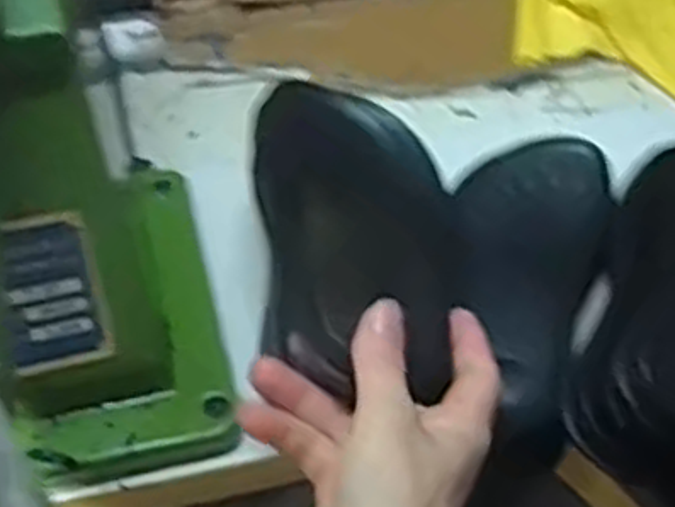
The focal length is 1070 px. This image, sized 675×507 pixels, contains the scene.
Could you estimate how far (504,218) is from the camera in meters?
0.584

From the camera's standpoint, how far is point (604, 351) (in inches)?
19.56

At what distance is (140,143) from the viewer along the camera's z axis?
669 mm

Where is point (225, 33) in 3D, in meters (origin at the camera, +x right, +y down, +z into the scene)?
(-0.075, -0.146, 0.734)

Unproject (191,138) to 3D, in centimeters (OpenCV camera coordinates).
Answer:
(-9.1, -7.1, 68.0)

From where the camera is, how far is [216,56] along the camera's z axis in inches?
28.48

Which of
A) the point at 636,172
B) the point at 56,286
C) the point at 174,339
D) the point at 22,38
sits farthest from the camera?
the point at 636,172

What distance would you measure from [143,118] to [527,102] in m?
0.247

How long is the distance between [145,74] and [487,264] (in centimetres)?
27.7

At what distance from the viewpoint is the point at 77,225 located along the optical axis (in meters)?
0.487

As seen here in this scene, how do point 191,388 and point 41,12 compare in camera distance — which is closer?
point 41,12

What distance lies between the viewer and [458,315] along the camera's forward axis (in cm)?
48.4

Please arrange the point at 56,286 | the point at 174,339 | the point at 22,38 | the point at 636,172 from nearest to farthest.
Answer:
the point at 22,38 < the point at 56,286 < the point at 174,339 < the point at 636,172

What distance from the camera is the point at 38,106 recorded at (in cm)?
46.1

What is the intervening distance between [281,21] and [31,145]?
1.038 feet

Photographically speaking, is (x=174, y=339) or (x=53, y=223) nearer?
(x=53, y=223)

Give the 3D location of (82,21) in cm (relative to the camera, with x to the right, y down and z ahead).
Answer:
(-16.7, -15.0, 72.0)

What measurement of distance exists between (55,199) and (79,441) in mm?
123

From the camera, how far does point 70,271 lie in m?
0.496

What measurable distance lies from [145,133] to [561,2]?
0.982 ft

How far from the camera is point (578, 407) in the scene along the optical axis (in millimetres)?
492

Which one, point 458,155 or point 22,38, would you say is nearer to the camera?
point 22,38

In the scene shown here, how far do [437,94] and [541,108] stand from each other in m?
0.068
